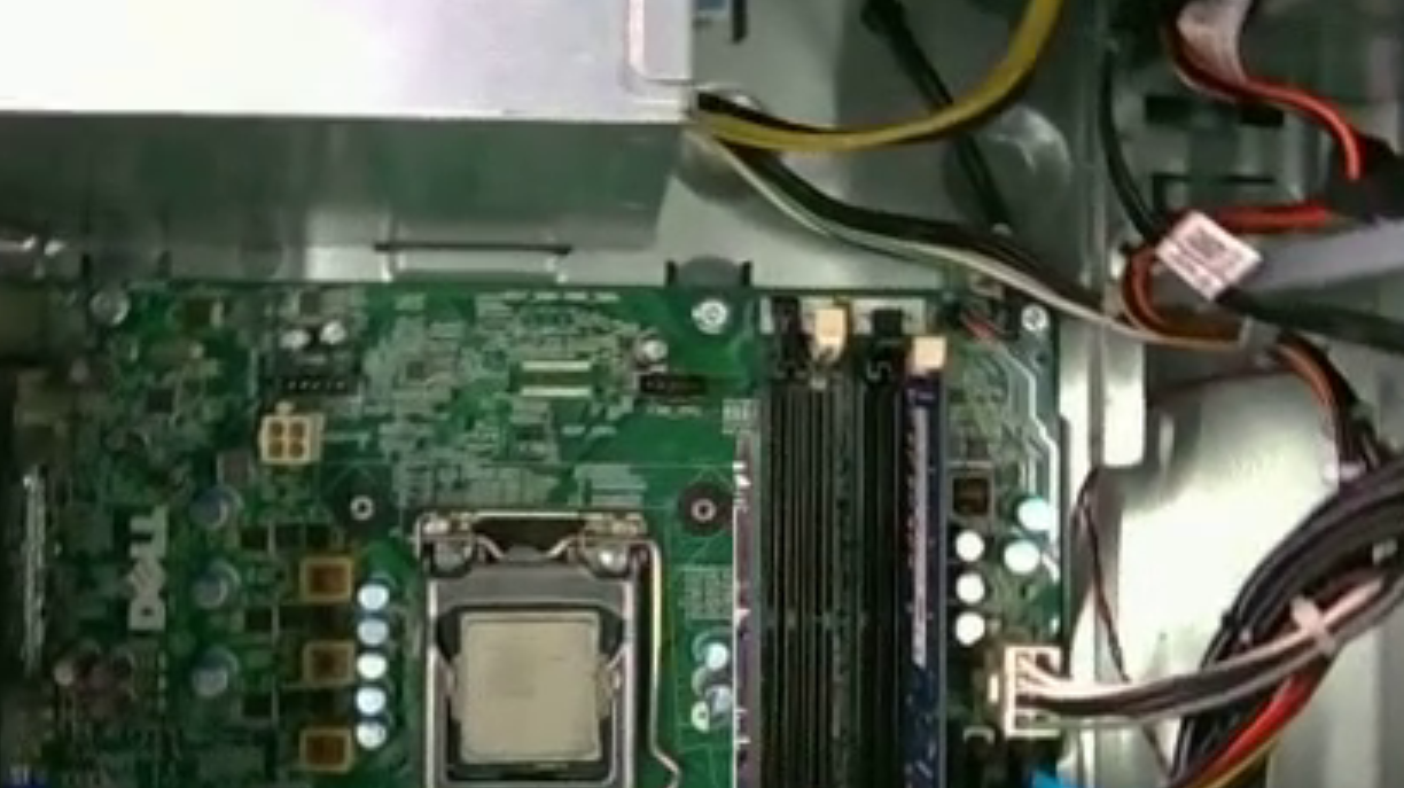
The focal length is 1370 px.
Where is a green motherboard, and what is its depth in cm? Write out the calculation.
Position in the image: (445, 600)
Opposite edges: (25, 669), (992, 669)
Size in pixels = 992 - 25 = 967 px
True size ≈ 21.1 cm
Depth = focal length × true size / size in pixels = 1370 × 21.1 / 967 = 29.9 cm
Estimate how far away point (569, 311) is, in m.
0.303
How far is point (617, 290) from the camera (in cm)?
30.4
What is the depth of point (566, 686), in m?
0.296
